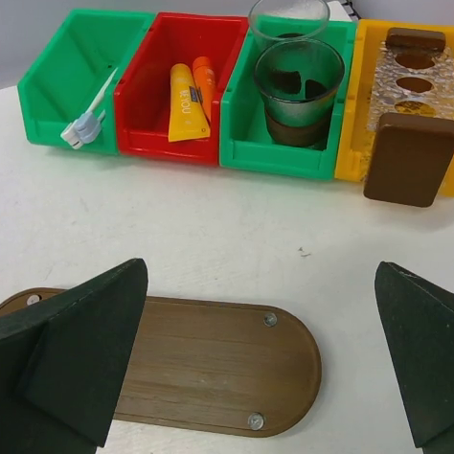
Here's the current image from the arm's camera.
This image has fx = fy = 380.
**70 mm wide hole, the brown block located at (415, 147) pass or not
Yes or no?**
yes

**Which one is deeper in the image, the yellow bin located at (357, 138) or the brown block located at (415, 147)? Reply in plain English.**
The yellow bin is the farther one.

